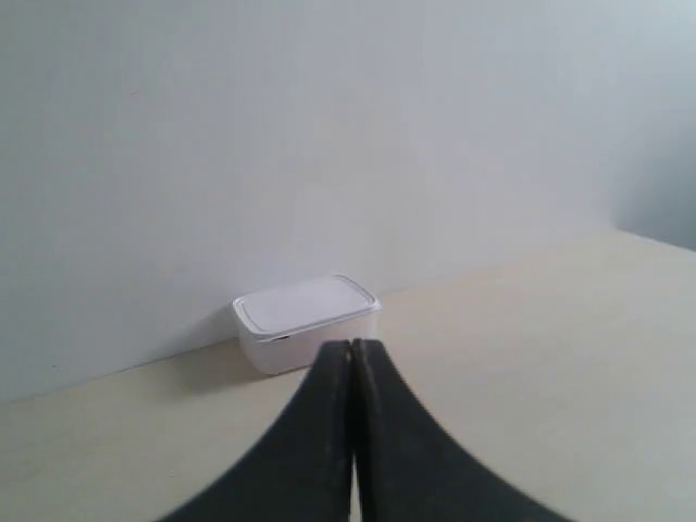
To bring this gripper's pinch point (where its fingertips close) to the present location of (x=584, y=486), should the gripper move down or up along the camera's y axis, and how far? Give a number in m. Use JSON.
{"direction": "down", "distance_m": 0.194}

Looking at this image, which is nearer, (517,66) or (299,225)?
(299,225)

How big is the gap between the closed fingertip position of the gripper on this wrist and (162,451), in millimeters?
522

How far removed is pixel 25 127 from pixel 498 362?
609 millimetres

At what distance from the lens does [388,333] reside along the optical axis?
0.76 metres

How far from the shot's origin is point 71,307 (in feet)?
2.15

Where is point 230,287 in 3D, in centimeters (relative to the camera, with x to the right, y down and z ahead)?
(-16.1, 7.1, 74.5)

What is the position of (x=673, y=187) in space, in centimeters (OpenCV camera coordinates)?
(68.9, -10.4, 113.7)

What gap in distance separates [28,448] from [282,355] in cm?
28.7

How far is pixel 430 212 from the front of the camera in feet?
2.83

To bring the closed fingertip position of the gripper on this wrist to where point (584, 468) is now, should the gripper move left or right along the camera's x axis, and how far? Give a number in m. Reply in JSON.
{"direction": "right", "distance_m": 0.224}

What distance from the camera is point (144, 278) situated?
685 millimetres

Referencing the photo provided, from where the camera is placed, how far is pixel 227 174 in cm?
68.9

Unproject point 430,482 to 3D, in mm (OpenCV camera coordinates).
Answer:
(10, 30, 66)

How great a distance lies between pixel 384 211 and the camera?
2.693 feet

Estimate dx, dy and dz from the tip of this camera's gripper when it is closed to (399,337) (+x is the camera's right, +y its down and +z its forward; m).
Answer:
(0.074, 0.110, 0.633)

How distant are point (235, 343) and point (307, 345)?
138 millimetres

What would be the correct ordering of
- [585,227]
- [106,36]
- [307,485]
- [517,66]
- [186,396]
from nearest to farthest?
[307,485] < [106,36] < [186,396] < [517,66] < [585,227]

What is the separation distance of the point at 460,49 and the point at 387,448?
789 millimetres

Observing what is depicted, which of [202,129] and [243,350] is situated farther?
[243,350]

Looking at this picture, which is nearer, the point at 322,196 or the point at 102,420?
the point at 102,420

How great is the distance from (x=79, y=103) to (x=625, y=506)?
66.3 cm

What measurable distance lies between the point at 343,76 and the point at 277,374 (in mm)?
399

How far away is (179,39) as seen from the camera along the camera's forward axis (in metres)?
0.61

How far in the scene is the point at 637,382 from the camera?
0.63m

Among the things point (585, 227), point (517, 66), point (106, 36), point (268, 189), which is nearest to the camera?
point (106, 36)

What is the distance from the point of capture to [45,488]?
20.63 inches
